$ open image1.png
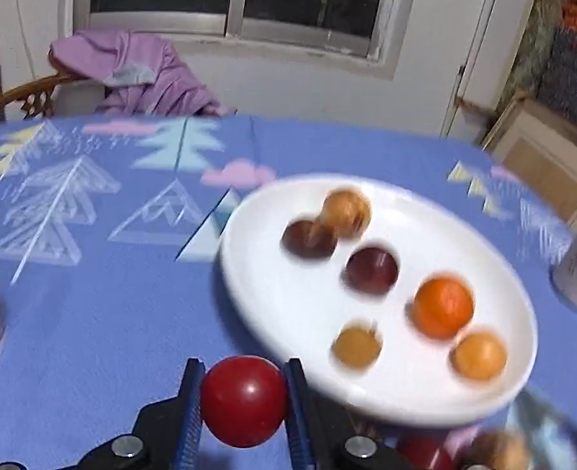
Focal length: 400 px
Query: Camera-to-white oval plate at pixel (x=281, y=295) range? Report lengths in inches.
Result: 10.9 inches.
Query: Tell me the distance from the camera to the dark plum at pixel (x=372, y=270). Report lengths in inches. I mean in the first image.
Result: 11.0 inches.
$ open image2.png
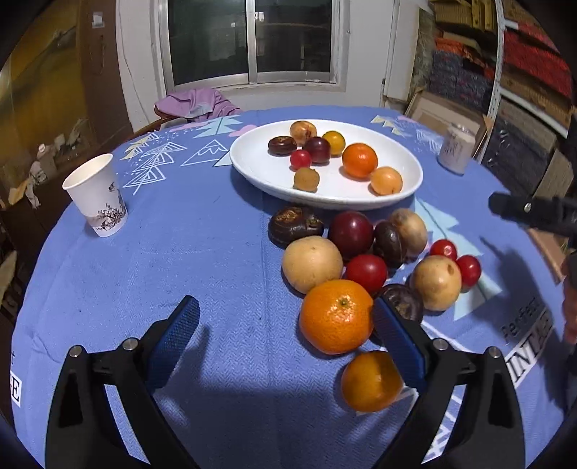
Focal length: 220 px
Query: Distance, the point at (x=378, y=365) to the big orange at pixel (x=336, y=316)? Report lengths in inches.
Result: 1.4 inches.
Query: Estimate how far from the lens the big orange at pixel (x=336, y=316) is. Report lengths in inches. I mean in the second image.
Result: 4.4 inches.
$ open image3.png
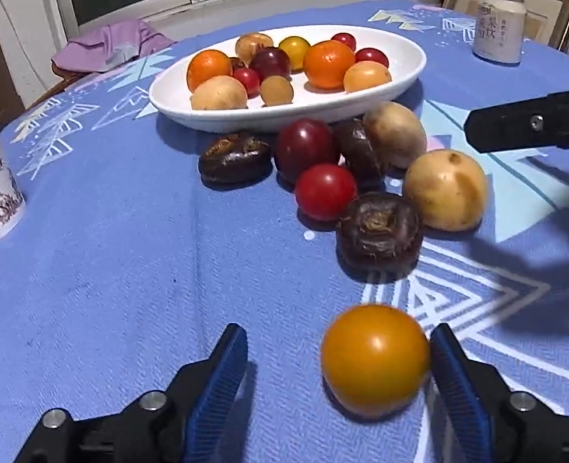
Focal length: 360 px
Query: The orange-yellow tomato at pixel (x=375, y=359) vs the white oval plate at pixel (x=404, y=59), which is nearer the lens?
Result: The orange-yellow tomato.
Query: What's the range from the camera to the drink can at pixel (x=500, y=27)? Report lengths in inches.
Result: 12.4 inches.
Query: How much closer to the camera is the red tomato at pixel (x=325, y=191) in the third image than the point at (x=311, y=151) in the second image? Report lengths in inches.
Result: 3.7 inches.
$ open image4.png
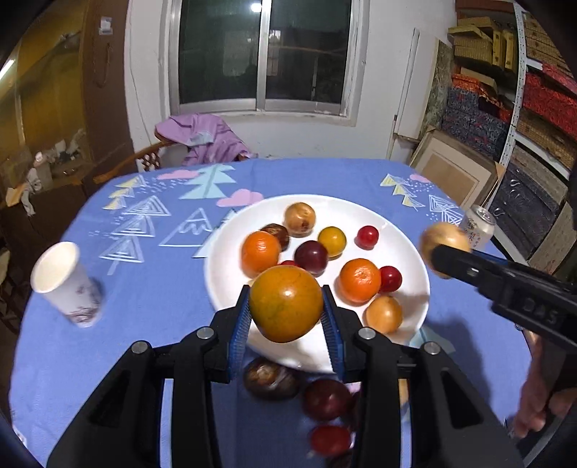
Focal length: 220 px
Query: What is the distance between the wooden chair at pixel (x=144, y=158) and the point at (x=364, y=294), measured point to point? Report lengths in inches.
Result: 41.6 inches.
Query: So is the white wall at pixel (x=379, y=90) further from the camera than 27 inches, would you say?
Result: Yes.
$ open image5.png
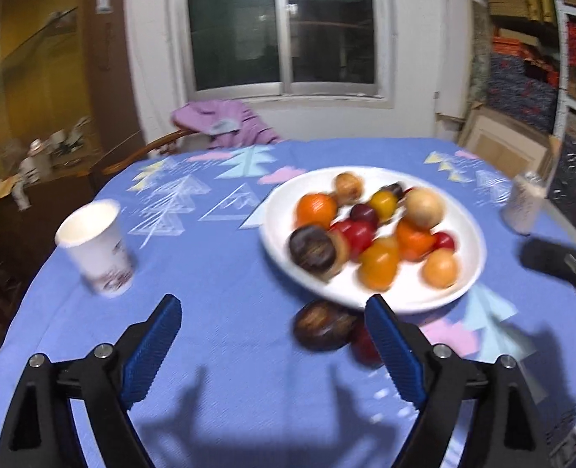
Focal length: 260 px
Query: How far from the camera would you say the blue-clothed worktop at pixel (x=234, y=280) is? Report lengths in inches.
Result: 9.9 inches.
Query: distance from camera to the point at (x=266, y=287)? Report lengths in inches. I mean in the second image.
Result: 6.6 inches.
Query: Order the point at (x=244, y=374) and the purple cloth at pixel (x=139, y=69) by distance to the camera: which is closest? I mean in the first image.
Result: The point at (x=244, y=374).
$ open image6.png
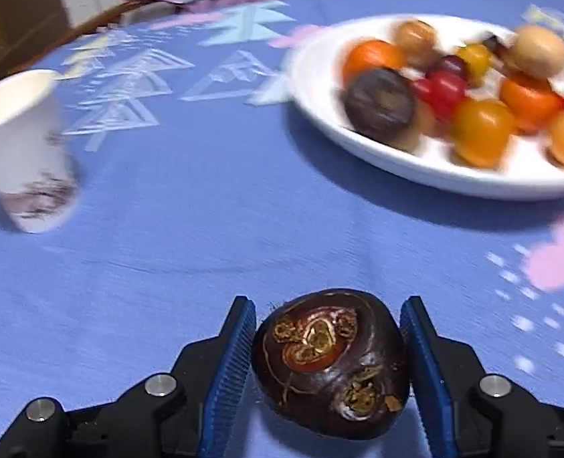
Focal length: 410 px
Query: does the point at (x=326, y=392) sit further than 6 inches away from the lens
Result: No.
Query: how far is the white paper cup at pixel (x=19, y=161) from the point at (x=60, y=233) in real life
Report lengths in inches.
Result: 2.1 inches.
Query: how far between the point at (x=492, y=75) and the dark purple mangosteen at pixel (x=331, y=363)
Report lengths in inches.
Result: 12.0 inches.
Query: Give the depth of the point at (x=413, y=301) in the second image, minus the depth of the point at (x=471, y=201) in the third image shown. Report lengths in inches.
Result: -0.9 inches.
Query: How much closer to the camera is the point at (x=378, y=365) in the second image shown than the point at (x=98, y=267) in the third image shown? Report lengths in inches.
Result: 4.0 inches.
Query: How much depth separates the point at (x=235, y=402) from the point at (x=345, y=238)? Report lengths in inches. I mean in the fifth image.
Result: 3.5 inches.
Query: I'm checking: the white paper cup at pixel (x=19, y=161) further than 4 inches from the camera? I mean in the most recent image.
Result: Yes.
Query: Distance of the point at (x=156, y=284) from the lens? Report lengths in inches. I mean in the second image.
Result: 6.5 inches.
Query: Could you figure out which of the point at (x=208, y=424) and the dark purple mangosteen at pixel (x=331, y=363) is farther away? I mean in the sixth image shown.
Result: The dark purple mangosteen at pixel (x=331, y=363).
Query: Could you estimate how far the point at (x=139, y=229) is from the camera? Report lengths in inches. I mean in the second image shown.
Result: 8.4 inches.
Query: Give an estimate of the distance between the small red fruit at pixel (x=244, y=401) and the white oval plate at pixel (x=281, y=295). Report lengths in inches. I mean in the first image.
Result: 7.1 inches.
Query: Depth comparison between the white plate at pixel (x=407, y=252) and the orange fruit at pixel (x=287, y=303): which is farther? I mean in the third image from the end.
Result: The white plate.
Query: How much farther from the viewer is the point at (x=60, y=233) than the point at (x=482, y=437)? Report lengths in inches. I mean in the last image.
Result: 6.4 inches.
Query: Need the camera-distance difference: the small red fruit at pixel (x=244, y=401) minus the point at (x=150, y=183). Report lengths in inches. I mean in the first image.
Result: -10.8 inches.
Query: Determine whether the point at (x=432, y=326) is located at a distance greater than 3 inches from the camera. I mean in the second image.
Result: Yes.
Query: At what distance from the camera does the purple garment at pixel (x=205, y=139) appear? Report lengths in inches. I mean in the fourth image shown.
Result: 33.7 inches.
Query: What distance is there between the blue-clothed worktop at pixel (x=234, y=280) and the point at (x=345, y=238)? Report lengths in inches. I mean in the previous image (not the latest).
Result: 4.6 inches.
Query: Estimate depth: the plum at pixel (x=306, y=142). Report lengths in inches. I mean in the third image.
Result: 7.7 inches.
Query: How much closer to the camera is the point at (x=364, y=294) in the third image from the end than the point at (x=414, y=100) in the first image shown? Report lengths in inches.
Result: 48.2 inches.
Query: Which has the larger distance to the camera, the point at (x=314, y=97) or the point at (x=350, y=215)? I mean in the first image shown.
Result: The point at (x=314, y=97).
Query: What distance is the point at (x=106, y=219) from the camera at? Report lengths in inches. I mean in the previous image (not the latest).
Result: 9.0 inches.
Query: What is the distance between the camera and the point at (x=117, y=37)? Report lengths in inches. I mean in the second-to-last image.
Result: 29.6 inches.
